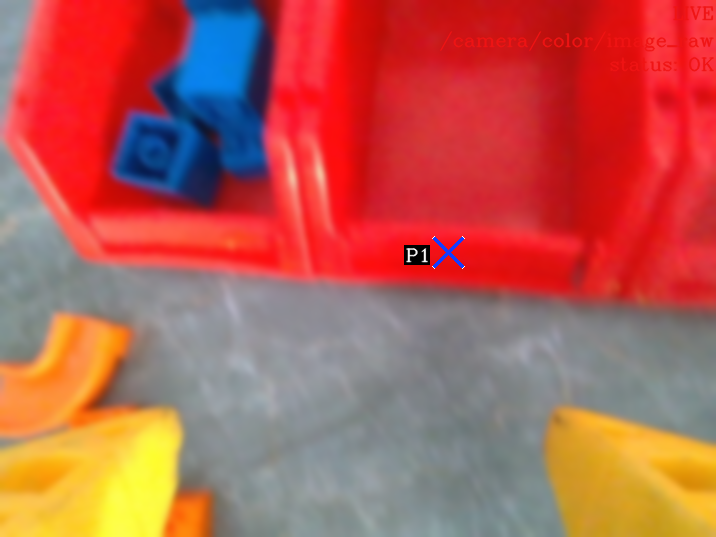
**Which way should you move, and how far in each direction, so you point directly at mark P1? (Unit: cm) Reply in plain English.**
Move 3.3 centimetres right and 0.2 centimetres up to align with mark P1.

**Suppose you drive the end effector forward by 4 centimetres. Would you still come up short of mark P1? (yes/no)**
Yes.

